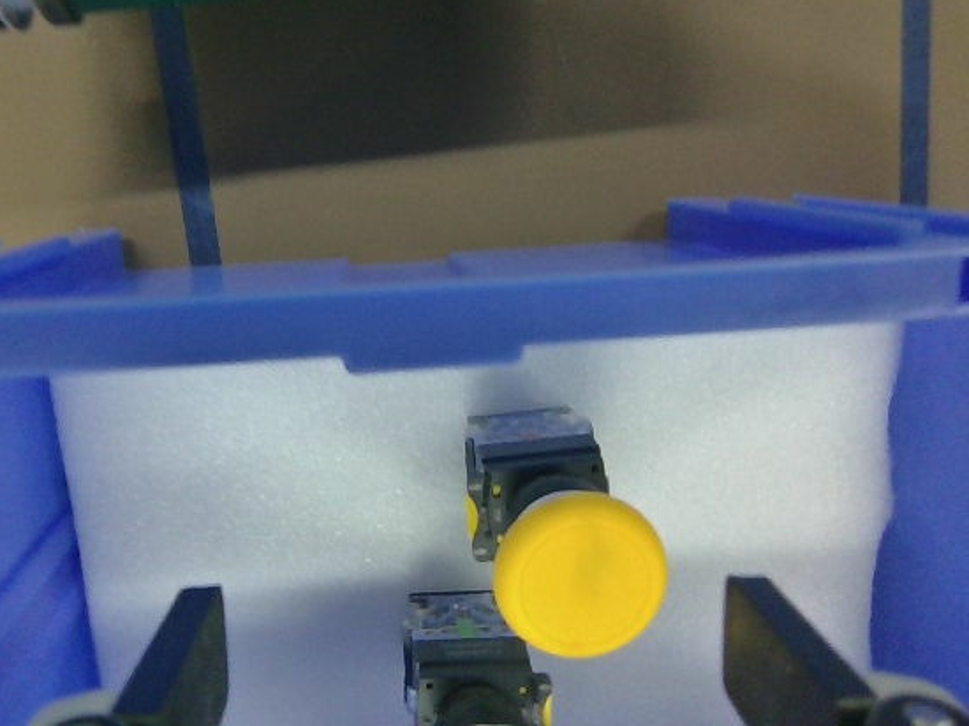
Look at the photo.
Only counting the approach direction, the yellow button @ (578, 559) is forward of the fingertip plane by 2.6 centimeters.
